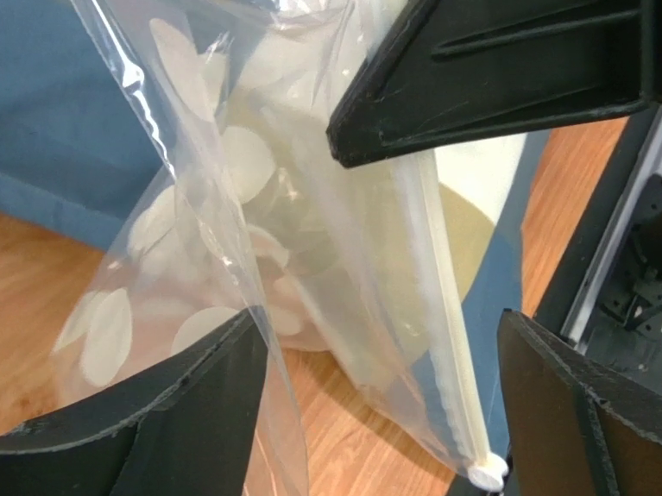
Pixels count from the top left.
### Depth of the point at 31,172 minus depth of the point at 160,397 (millimetres)? Tell me briefly.
Roughly 276 mm farther from the camera.

### Length of the straight line joining the point at 639,59 and the point at 343,92 (millimetres)? Tell me briefly.
Estimated: 75 mm.

### Range to the point at 502,8 (millimetres)? Tell me briefly.
Approximately 133 mm.

### The point at 396,180 vs the point at 639,59: is the first one nearer the camera?
No.

### What's the distance to the point at 558,99 from the camera position (millimetres)? Tell me briefly.
Roughly 142 mm.

